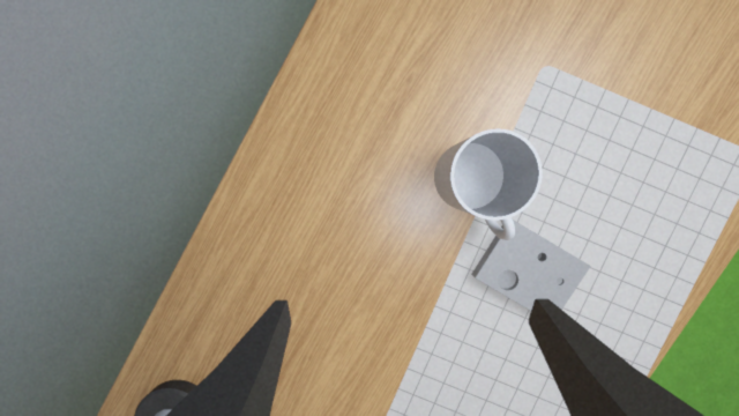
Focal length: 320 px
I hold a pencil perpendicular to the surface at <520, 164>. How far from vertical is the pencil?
Approx. 90°

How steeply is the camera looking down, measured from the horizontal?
Approx. 85°

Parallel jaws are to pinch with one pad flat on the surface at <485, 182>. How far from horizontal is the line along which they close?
Approx. 90°

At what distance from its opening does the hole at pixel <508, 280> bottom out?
Approx. 0.7 cm

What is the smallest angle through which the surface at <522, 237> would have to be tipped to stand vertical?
Approx. 90°

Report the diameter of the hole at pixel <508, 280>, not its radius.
Approx. 2.4 cm

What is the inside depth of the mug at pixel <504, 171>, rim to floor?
Approx. 7.9 cm

